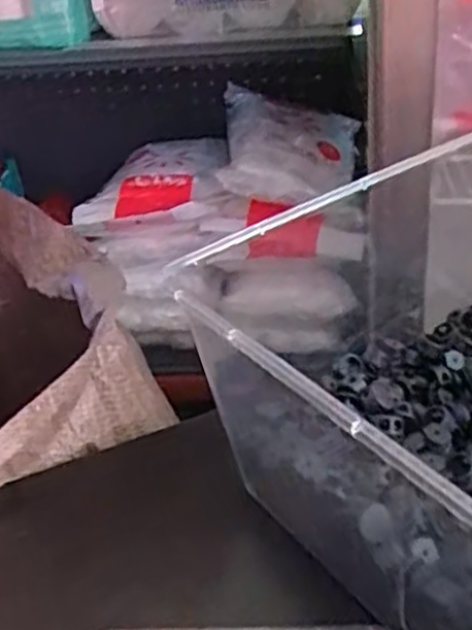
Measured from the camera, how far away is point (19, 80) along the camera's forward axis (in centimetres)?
102.5

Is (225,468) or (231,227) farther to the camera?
(231,227)

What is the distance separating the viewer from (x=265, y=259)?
36.57 inches

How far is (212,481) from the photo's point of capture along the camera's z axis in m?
0.484

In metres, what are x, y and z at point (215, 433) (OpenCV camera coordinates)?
(-0.013, 0.075, 0.482)

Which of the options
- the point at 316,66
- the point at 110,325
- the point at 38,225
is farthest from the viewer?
the point at 316,66

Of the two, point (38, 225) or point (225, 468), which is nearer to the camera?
point (225, 468)

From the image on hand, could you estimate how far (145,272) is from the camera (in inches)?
36.92

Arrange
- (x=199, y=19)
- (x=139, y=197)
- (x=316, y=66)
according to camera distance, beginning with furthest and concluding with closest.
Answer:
(x=316, y=66), (x=139, y=197), (x=199, y=19)

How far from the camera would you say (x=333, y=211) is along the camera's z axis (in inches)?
35.08

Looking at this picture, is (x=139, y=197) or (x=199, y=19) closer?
(x=199, y=19)

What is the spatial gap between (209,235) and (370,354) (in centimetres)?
50.6

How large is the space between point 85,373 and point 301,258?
0.475 meters

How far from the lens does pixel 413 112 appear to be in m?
0.600

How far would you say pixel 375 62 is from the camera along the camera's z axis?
1.931 feet

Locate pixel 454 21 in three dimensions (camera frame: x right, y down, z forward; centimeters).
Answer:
(23.2, -31.0, 77.9)

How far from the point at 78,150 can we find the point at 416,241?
740 millimetres

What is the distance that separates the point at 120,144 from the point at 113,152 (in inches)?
0.93

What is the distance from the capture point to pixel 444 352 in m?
0.495

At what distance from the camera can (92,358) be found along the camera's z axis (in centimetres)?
50.7

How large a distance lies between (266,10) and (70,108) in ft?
1.496

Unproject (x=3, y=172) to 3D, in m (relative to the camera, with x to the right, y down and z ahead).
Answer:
(-0.359, -0.219, 1.135)

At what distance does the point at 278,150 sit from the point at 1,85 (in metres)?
0.428
